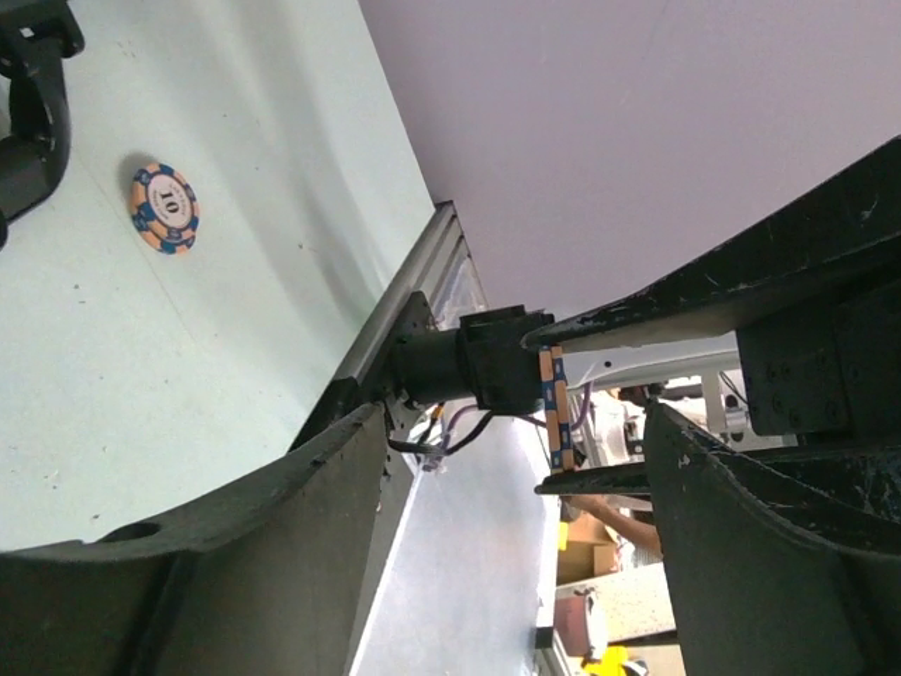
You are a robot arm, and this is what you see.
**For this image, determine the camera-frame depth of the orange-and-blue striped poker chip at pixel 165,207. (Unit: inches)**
Estimated at 12.2 in.

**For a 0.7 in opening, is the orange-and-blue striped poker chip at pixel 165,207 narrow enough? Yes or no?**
no

